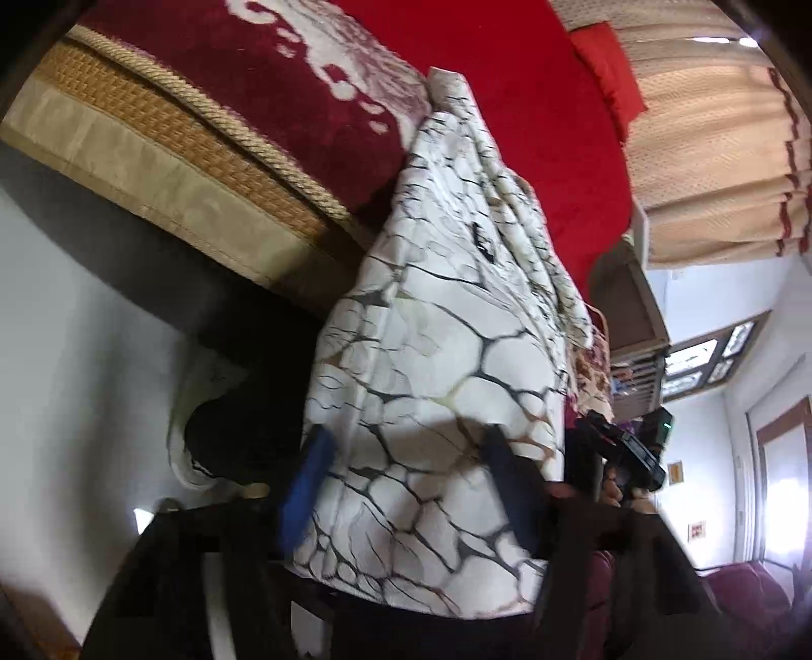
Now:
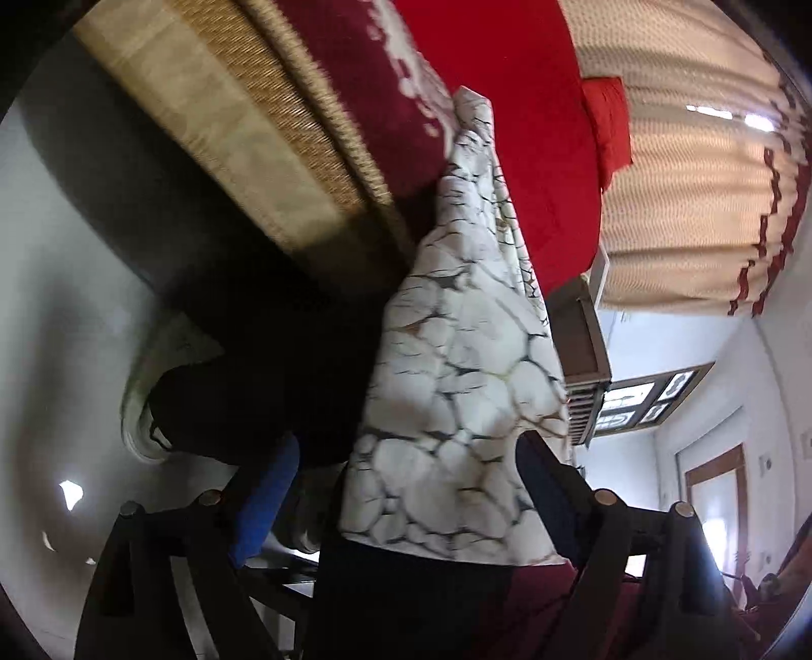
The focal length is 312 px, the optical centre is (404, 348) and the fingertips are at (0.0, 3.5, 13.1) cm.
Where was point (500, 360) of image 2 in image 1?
[439, 379]
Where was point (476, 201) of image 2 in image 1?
[451, 187]
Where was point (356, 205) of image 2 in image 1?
[317, 226]
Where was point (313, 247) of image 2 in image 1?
[287, 276]
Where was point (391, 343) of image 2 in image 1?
[318, 376]
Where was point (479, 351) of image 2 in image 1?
[410, 372]
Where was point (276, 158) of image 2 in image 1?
[227, 205]
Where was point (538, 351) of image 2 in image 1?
[497, 359]
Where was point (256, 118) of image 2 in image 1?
[195, 176]
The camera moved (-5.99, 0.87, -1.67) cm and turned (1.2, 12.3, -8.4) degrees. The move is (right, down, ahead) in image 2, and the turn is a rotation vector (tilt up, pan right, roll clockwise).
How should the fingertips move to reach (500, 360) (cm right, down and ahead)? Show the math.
In image 1: (439, 379)
Lens distortion: small
With the camera's turn undone = (439, 379) rotated by (-1.2, -12.3, 8.4) degrees = (367, 386)
Shift in x = 367 - 500 = -133 px
Pixels from centre = 367 - 404 = -37 px
Depth = (focal length * move right - pixels from centre * move ahead) / shift = (312 * (-5.99) - (-37) * (-1.67)) / (-133) = (-1868.88 - 61.79) / (-133) = -1930.67 / (-133) = 14.5 cm
Right of the camera = (x - centre x) * depth / focal length = (500 - 404) * 14.5 / 312 = 4.5 cm
Down from the camera = (y - centre y) * depth / focal length = (360 - 348) * 14.5 / 312 = 0.6 cm
Offset = (right, down, depth) - fingertips = (4.5, 0.6, 14.5) - (0.0, 3.5, 13.1) = (4.5, -2.9, 1.4) cm
Between the fingers? no
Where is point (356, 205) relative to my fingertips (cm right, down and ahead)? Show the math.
In image 1: (317, 226)
Lens distortion: small
With the camera's turn undone = (317, 226) rotated by (-1.2, -12.3, 8.4) degrees = (261, 207)
Shift in x = 261 - 356 = -95 px
Pixels from centre = 261 - 404 = -143 px
Depth = (focal length * move right - pixels from centre * move ahead) / shift = (312 * (-5.99) - (-143) * (-1.67)) / (-95) = (-1868.88 - 238.81) / (-95) = -2107.69 / (-95) = 22.2 cm
Right of the camera: about -3.7 cm
Down from the camera: about -11.1 cm
Offset = (right, down, depth) - fingertips = (-3.7, -11.1, 22.2) - (0.0, 3.5, 13.1) = (-3.7, -14.6, 9.1) cm
Between the fingers? no
